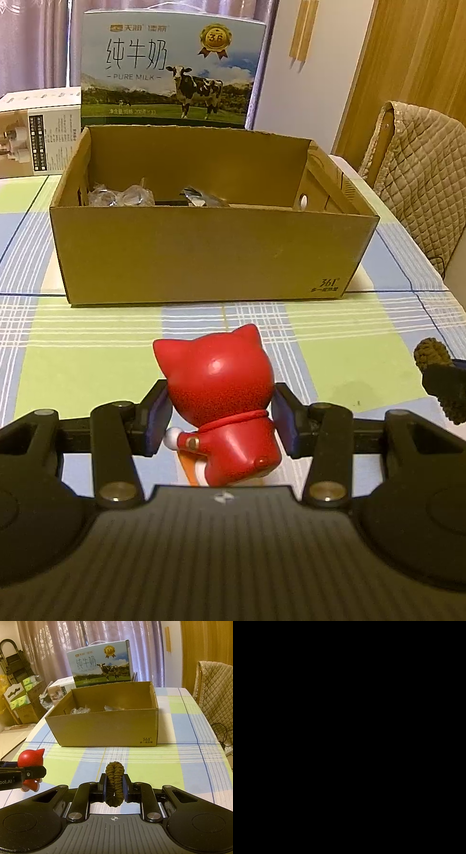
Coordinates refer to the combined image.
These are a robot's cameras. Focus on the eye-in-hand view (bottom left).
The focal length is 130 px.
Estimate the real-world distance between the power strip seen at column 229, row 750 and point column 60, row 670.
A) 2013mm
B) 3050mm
A) 2013mm
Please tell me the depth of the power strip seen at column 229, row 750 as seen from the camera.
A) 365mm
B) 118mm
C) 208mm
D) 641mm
D) 641mm
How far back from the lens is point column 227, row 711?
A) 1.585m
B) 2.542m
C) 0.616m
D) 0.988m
C) 0.616m
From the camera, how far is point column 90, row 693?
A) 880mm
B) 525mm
B) 525mm
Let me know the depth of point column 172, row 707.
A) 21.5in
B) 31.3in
A) 21.5in
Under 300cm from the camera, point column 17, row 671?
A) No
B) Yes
B) Yes
